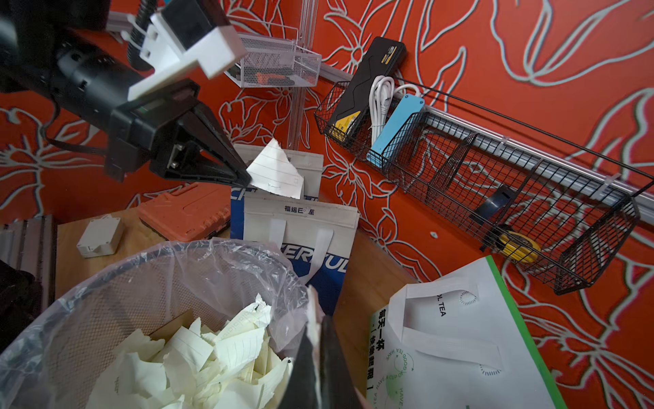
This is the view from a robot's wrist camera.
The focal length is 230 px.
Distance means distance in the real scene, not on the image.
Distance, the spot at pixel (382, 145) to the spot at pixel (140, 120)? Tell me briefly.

~0.438 metres

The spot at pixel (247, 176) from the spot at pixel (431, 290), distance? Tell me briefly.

Somewhere around 0.316 metres.

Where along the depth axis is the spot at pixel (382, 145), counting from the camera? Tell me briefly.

0.506 metres or so.

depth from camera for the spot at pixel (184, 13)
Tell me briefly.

Maybe 0.149 metres.

